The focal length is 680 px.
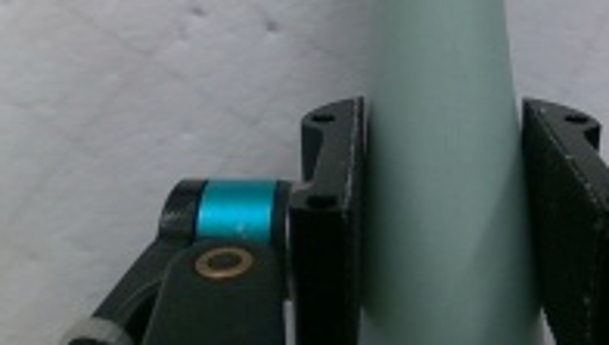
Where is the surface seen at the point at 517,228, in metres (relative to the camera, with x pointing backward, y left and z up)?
(-0.086, -0.028, -0.007)

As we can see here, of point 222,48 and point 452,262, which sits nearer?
point 452,262

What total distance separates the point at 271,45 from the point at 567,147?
2.60 inches

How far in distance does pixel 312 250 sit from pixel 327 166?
0.46 inches

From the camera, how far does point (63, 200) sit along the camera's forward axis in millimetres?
120

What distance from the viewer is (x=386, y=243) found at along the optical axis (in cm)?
8.7

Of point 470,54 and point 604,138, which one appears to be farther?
point 604,138

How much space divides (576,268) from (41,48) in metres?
0.10

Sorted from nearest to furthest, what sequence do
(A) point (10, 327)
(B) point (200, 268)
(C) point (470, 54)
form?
1. (B) point (200, 268)
2. (C) point (470, 54)
3. (A) point (10, 327)

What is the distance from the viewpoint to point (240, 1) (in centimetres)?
13.2

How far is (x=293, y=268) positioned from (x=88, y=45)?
0.245 feet

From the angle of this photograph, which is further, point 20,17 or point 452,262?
point 20,17

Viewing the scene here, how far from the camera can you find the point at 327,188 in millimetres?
75

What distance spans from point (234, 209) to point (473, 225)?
30 millimetres

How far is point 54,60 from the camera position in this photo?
0.417 ft

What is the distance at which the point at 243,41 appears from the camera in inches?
5.10

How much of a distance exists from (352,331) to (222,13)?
7.6cm

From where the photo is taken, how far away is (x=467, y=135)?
0.288 feet

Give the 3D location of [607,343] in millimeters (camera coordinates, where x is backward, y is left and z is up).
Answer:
(-71, -33, -18)

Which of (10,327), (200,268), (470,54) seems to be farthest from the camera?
(10,327)

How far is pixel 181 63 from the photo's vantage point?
0.13 metres

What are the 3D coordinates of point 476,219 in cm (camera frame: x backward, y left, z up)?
(-8.5, -2.2, -0.6)

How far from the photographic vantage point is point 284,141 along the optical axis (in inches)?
4.91
